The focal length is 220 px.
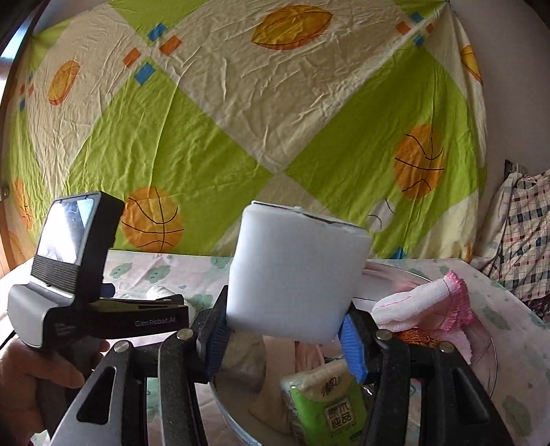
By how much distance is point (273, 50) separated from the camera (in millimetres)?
307

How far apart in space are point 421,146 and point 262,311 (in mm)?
458

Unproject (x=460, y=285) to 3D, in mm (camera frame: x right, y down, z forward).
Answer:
(151, 50, 131)

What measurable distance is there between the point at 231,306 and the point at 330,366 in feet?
0.292

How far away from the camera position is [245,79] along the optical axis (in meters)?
0.323

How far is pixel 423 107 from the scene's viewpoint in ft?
1.139

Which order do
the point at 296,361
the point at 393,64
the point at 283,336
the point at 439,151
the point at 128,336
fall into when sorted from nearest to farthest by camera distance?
the point at 283,336, the point at 128,336, the point at 296,361, the point at 393,64, the point at 439,151

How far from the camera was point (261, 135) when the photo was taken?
0.355m

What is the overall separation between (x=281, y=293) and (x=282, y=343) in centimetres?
9.8

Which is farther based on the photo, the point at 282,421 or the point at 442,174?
the point at 442,174

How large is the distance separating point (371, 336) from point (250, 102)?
1.211ft

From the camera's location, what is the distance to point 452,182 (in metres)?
0.384

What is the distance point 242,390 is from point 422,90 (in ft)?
1.886

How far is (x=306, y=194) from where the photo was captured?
16.19 inches

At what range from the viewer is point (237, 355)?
0.173m

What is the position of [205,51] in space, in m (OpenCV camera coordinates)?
(-0.127, -0.309, 0.301)

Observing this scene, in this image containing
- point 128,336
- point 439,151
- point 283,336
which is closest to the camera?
point 283,336

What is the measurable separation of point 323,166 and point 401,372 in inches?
14.82

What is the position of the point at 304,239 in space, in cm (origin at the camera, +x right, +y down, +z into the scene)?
(1.1, 0.6, 8.4)

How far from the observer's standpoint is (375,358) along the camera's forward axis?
6.2 cm

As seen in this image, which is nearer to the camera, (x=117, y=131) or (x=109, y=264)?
(x=117, y=131)

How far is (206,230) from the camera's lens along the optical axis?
41.9cm

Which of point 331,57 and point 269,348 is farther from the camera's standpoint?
point 331,57
